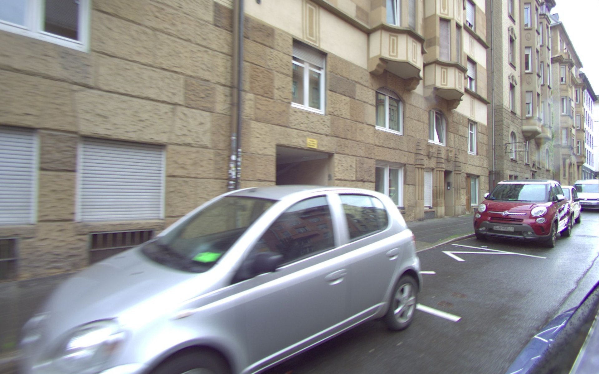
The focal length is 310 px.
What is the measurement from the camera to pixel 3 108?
4.50 meters

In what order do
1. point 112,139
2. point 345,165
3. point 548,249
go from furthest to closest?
point 345,165 → point 548,249 → point 112,139

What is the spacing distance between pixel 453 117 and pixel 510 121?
897 cm

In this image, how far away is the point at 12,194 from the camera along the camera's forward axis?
4.65 metres

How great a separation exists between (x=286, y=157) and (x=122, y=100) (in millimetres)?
6059

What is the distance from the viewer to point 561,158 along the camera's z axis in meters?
32.7

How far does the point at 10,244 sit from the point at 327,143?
706 centimetres

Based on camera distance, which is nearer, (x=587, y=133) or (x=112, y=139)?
(x=112, y=139)

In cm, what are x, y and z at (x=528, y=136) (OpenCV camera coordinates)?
(1755, -337, 2337)

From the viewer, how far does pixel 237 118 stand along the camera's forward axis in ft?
22.7

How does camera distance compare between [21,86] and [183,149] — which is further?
[183,149]

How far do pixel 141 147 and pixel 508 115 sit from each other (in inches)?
885

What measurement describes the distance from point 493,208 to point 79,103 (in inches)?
370

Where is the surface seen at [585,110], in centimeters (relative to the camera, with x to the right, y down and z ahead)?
(3768, -919, 4030)

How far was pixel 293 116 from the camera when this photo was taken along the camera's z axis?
814 centimetres

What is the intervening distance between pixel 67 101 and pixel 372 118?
27.1ft

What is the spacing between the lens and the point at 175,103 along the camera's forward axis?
617 centimetres

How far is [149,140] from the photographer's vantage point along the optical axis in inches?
229

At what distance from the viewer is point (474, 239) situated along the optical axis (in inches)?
329

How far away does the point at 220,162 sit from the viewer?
22.1 feet

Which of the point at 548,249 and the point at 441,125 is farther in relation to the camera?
the point at 441,125

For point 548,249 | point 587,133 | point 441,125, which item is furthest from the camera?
point 587,133

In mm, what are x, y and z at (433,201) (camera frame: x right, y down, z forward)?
(6030, 747, 13514)
